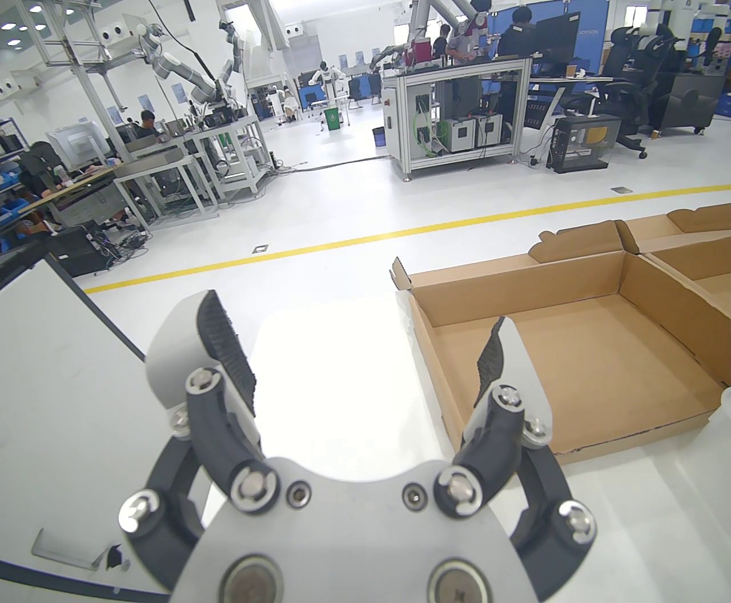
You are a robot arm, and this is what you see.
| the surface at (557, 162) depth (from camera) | 2.42 metres |
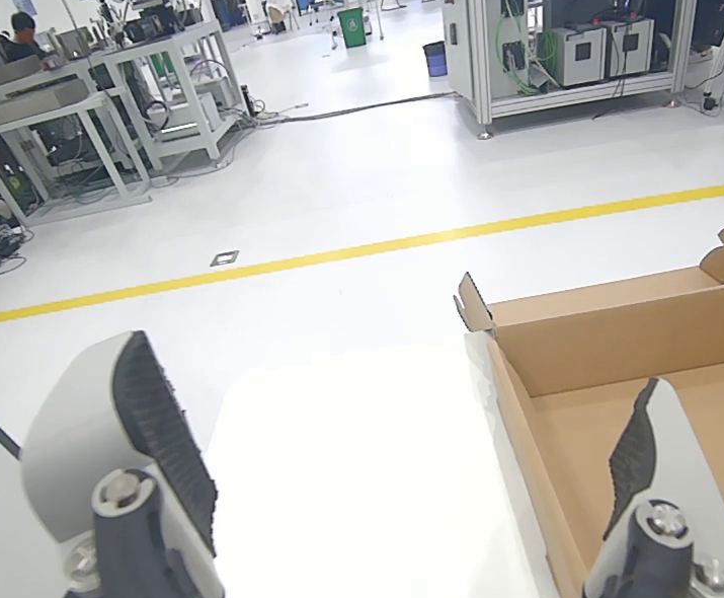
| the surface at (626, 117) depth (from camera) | 2.77 metres |
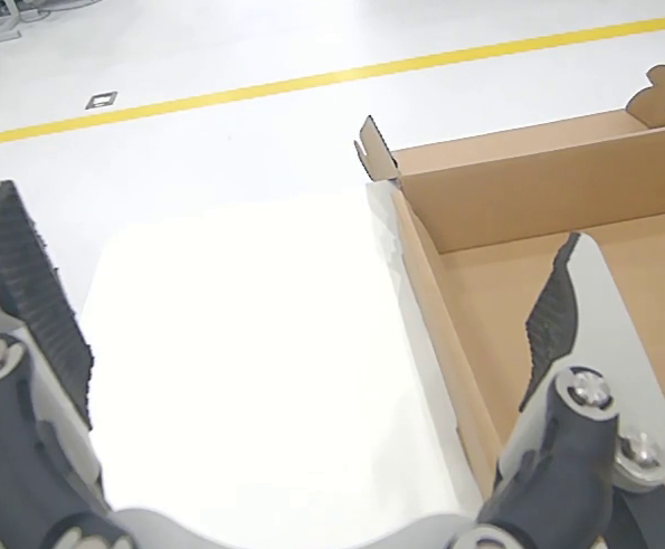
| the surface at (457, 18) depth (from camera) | 2.21 metres |
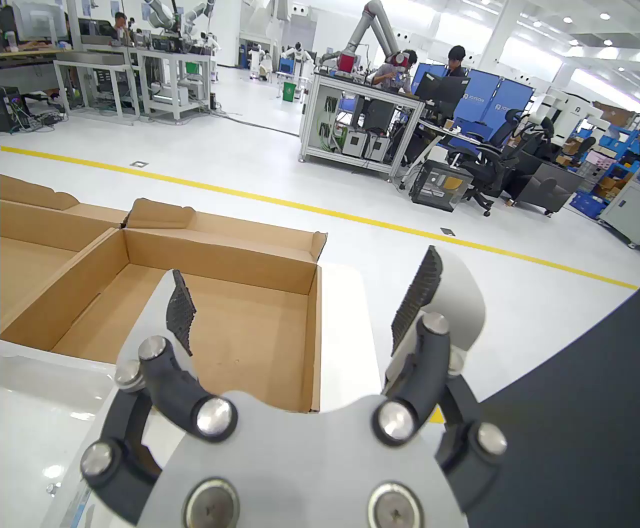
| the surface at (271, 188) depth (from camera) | 2.26 metres |
